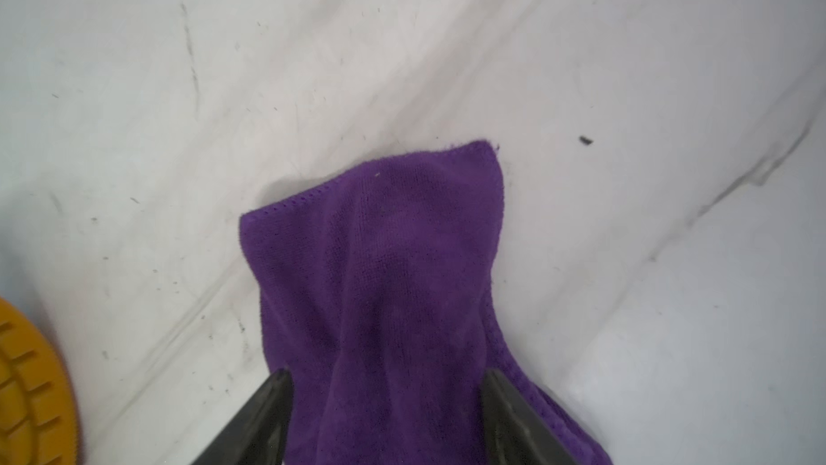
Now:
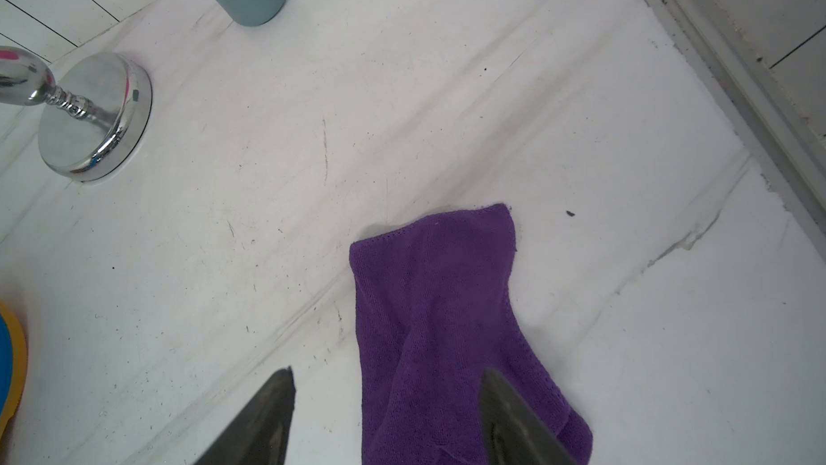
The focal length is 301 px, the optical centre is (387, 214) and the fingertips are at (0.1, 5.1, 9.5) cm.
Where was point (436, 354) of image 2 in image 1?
[383, 386]
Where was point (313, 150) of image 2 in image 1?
[172, 61]
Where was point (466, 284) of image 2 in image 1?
[426, 272]
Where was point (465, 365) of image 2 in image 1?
[429, 397]
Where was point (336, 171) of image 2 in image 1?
[213, 95]
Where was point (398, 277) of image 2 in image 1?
[320, 265]
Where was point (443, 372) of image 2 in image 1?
[396, 408]
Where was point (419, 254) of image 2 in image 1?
[350, 226]
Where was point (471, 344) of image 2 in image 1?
[436, 367]
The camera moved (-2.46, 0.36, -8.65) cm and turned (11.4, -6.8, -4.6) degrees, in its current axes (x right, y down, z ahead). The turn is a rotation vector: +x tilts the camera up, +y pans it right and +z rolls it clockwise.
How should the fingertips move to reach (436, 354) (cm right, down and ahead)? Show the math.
Same point in image 1: (383, 386)
Lens distortion: small
With the camera's turn undone = (383, 386) rotated by (-11.4, 6.8, 4.6) degrees = (402, 478)
Shift in y = 478 - 354 = 124 px
Pixels from centre = 478 - 214 = 264 px
Depth = (focal length * move down - pixels from centre * move ahead) / shift = (301 * 0.36 - 264 * (-8.65)) / 124 = (108.36 - (-2283.6)) / 124 = 2391.96 / 124 = 19.3 cm
Right of the camera ~ 3.1 cm
Down from the camera ~ 8.4 cm
From the fingertips = (right, down, depth) - fingertips = (3.1, 8.4, 19.3) - (0.1, 5.1, 9.5) = (3.0, 3.3, 9.8) cm
Between the fingers? no
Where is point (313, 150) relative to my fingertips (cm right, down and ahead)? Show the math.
Same point in image 1: (172, 61)
Lens distortion: small
With the camera's turn undone = (172, 61) rotated by (-11.4, 6.8, 4.6) degrees = (244, 125)
Shift in x = 244 - 313 = -69 px
Pixels from centre = 244 - 387 = -143 px
Depth = (focal length * move right - pixels from centre * move ahead) / shift = (301 * (-2.46) - (-143) * (-8.65)) / (-69) = (-740.46 - 1236.95) / (-69) = -1977.41 / (-69) = 28.7 cm
Right of the camera ~ -7.0 cm
Down from the camera ~ -5.7 cm
From the fingertips = (right, down, depth) - fingertips = (-7.0, -5.7, 28.7) - (0.1, 5.1, 9.5) = (-7.1, -10.8, 19.2) cm
Between the fingers? no
